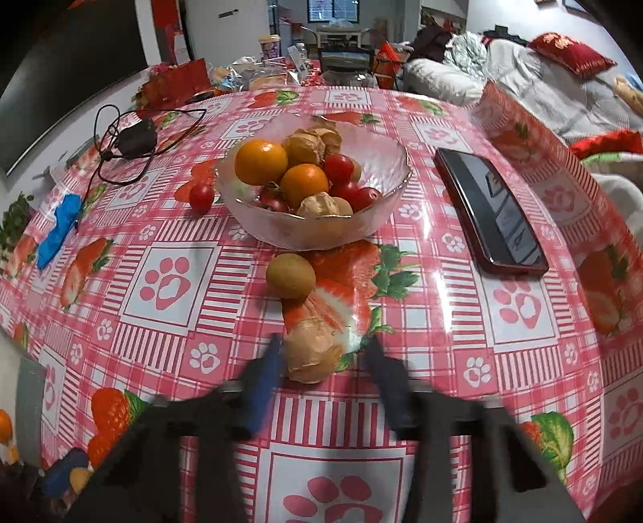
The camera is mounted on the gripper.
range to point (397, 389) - 7.7 centimeters
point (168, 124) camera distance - 34.4 centimeters
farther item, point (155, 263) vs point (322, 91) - Point (322, 91)
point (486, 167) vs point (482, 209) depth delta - 3.8 centimeters
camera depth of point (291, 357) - 10.6 centimeters
